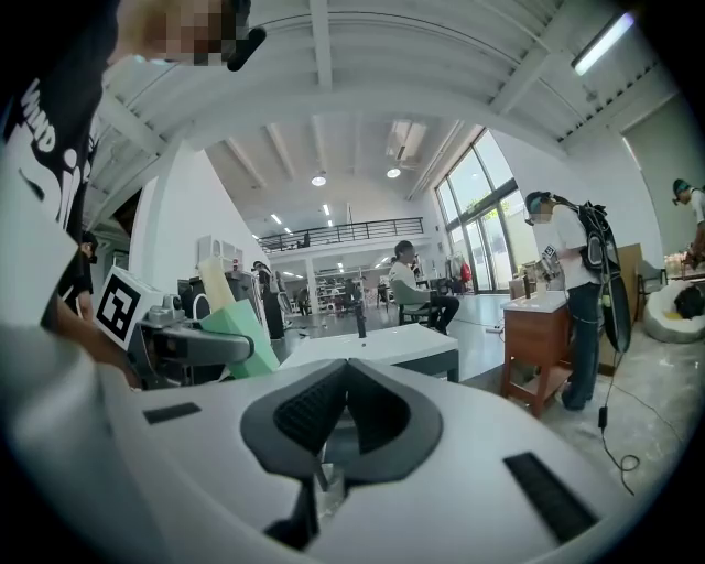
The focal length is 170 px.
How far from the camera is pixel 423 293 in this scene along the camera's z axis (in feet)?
5.15

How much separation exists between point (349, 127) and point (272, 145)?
2.72 meters

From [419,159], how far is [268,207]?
6.37 meters

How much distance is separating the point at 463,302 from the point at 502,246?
75.08 inches

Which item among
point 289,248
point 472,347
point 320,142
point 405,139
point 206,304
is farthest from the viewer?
point 289,248

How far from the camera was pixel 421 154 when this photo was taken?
16.209 feet

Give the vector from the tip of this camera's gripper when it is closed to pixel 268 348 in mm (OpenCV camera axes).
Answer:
(-93, 30, 72)

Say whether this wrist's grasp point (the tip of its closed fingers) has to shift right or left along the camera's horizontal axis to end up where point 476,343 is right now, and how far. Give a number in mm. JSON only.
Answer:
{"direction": "right", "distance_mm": 1336}

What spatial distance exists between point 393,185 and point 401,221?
175.2cm

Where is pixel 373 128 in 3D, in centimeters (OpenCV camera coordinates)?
(69.5, -474.2, 414.2)

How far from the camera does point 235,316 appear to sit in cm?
15.3

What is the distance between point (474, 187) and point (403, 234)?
10.564 ft

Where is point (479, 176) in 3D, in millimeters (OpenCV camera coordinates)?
(3740, -2999, 3697)

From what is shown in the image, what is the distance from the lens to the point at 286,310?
2.93 meters

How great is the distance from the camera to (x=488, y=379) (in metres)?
0.90

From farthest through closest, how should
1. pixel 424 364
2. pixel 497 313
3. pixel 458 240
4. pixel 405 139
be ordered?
1. pixel 458 240
2. pixel 405 139
3. pixel 497 313
4. pixel 424 364

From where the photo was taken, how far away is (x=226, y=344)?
127mm

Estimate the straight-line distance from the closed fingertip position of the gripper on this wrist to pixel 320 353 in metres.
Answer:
0.69

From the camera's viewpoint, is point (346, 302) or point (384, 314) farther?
point (346, 302)

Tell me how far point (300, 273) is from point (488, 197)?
22.851ft

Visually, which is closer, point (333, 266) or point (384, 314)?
point (384, 314)

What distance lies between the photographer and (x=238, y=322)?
15.4 cm

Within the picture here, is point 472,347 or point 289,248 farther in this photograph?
point 289,248

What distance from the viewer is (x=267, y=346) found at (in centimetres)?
17.9

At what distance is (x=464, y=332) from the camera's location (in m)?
1.90

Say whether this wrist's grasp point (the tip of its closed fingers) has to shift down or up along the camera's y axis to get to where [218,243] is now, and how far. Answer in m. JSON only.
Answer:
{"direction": "up", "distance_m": 0.647}

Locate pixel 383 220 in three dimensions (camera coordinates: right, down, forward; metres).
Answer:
(1.361, -2.480, 6.778)
